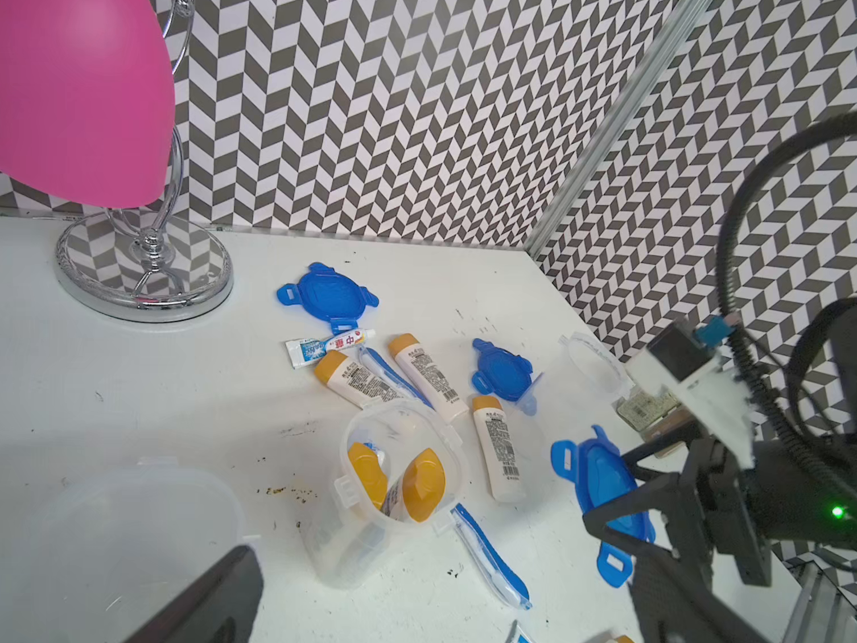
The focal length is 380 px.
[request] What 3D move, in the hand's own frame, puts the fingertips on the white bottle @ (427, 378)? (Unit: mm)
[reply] 2 mm to the left, 155 mm down, 323 mm forward
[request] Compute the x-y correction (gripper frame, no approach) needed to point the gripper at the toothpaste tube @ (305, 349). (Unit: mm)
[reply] 134 mm to the left, 110 mm down
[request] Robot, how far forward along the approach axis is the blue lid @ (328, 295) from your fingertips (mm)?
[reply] 396 mm
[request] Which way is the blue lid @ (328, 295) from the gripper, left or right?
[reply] left
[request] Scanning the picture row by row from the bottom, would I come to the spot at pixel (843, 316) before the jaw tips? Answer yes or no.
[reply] no
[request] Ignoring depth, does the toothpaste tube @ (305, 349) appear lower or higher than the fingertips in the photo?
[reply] higher
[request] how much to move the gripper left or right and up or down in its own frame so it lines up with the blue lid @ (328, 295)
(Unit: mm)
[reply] 127 mm to the left, 84 mm down
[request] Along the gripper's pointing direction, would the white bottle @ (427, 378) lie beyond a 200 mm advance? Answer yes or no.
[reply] yes
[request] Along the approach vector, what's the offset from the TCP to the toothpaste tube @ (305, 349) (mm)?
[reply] 306 mm
